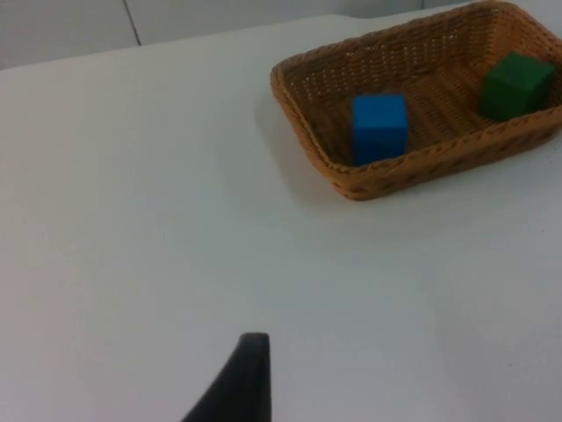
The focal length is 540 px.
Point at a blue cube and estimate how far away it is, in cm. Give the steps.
Location: (380, 127)
Edge pixels: (352, 130), (407, 130)
Size in the image = 407 − 352 = 55 px
Actual size ≈ 5.0 cm
Depth = focal length × actual size ÷ size in the image = 540 × 5.0 ÷ 55 = 49.1 cm
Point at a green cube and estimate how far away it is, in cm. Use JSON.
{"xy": [516, 83], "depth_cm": 51.8}
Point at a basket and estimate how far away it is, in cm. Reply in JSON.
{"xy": [414, 171], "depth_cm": 49.3}
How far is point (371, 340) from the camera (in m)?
0.429
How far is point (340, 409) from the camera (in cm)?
39.6
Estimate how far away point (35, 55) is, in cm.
71.4
